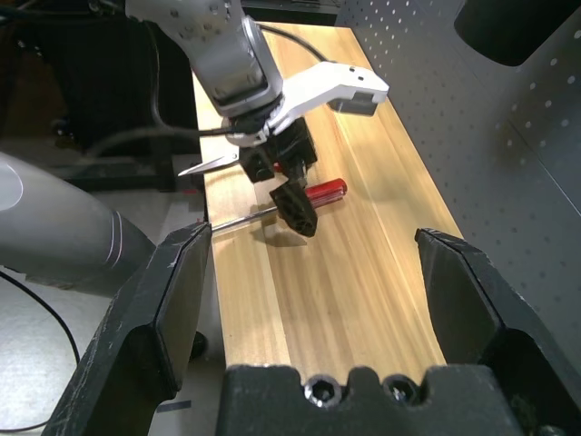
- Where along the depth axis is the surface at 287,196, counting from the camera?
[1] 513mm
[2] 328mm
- 2
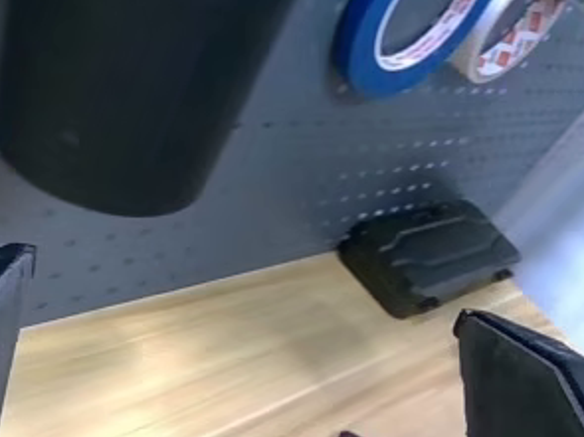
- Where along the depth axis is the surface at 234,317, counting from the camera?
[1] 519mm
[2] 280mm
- 1
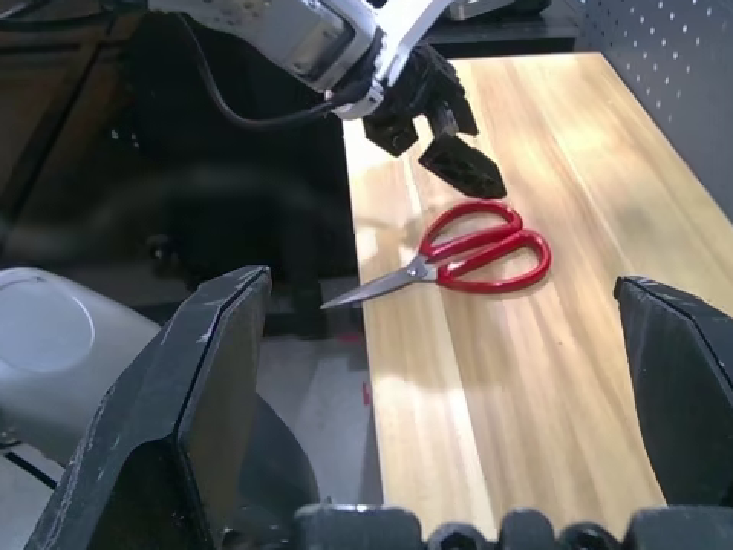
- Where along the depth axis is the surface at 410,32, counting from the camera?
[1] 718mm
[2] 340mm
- 2
